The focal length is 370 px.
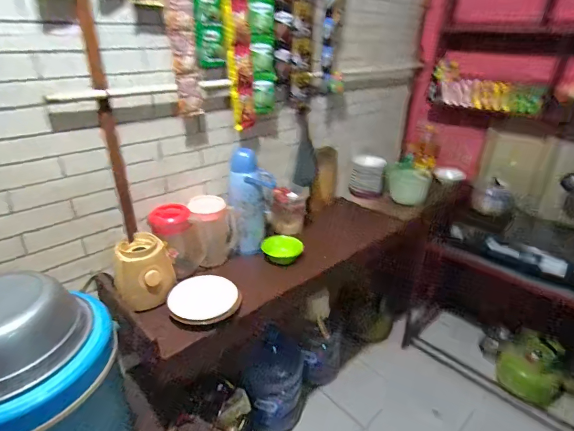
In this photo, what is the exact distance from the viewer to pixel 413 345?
1985mm

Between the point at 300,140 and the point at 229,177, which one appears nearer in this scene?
the point at 229,177

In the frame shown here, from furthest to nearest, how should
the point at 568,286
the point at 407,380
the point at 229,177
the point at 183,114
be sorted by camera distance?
1. the point at 407,380
2. the point at 568,286
3. the point at 229,177
4. the point at 183,114

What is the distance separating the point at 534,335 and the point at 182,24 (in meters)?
2.060

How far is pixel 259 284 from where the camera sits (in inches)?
54.94

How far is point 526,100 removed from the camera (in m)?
1.653

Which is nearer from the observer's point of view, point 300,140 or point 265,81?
point 265,81

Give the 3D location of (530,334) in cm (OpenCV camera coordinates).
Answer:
(122.2, 59.8, 185.9)

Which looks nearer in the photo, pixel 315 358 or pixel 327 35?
pixel 327 35

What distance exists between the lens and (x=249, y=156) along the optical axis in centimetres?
126.3

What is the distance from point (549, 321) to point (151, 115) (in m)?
1.999

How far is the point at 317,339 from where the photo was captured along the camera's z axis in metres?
1.706

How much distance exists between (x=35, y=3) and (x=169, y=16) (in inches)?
11.90

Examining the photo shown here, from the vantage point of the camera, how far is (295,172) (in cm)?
153.4

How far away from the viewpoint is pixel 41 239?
40.17 inches

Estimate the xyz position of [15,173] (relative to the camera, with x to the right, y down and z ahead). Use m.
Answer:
(-0.676, -0.104, 0.921)

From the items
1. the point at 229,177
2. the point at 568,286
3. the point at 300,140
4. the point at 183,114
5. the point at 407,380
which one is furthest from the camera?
the point at 407,380

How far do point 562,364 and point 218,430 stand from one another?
1588 mm

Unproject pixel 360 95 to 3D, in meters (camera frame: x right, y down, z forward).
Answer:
(0.373, -0.604, 1.865)

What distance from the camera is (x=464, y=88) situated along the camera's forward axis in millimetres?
1772

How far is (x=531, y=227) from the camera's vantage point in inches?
69.24

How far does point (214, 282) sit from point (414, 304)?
1.316m

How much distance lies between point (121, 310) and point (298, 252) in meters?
0.621
